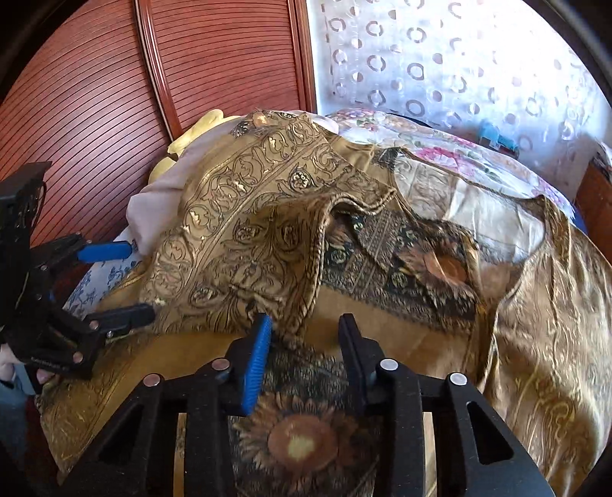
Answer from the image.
Seen from the camera, the spot at pixel 126,115 lies further off than the spot at pixel 214,428 by about 31.6 centimeters.
Measured from the camera, the spot at pixel 416,117 is 136.6 centimeters away.
The estimated distance from the spot at pixel 416,117 to the spot at pixel 213,417 is 189.3 centimeters.
The z-distance from the camera to the spot at pixel 154,120 is 43.8 centimeters.
Measured in 3D, the distance from the spot at pixel 456,392 to the spot at pixel 214,428 is 7.6 centimeters.
